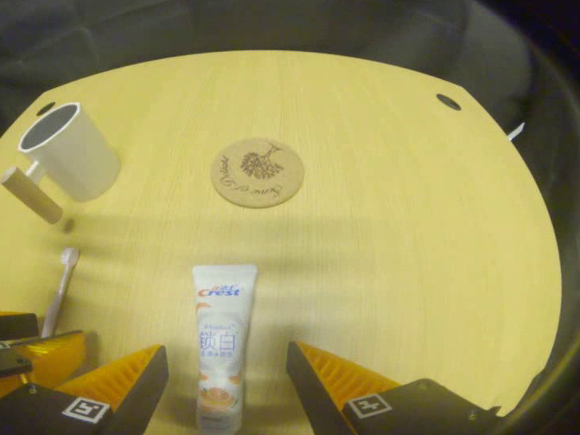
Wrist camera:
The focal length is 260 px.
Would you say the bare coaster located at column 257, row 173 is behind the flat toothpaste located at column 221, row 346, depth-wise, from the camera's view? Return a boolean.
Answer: true
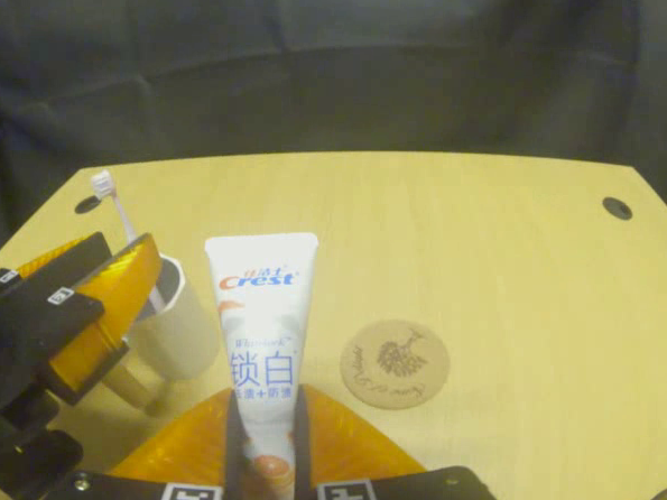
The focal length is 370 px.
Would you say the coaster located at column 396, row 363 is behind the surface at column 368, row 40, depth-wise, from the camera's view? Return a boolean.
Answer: false
